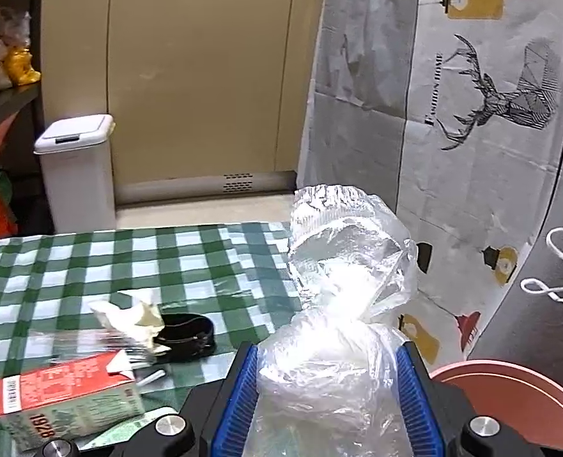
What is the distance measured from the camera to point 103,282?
42.5 cm

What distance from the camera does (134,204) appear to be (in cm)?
125.0

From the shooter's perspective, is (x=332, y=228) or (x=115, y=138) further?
(x=115, y=138)

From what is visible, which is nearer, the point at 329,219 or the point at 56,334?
the point at 329,219

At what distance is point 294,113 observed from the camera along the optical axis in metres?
1.254

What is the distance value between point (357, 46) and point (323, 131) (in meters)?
0.283

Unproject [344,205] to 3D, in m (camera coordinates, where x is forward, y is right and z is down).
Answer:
(0.172, 0.028, -0.010)

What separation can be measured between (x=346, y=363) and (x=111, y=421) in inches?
9.43

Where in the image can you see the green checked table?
(29,276)

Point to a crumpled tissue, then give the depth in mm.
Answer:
[130, 319], 318 mm

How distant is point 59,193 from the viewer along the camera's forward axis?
2.913 ft

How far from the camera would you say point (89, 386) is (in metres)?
0.245

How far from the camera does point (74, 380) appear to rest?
24.9 centimetres

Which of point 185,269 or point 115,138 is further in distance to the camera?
point 115,138

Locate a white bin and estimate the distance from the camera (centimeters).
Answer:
(77, 169), 87.6 centimeters

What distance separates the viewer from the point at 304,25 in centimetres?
111.0

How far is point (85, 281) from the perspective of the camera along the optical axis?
42.3cm

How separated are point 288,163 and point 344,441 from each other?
1.273 metres

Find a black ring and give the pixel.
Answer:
(188, 338)

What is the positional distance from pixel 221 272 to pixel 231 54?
2.831 ft

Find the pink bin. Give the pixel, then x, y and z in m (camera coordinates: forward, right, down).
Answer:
[514,405], at (0.377, 0.277, 0.213)

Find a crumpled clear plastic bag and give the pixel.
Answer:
(342,346)

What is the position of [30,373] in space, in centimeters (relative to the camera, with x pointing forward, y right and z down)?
(24.4, -19.9, 10.7)
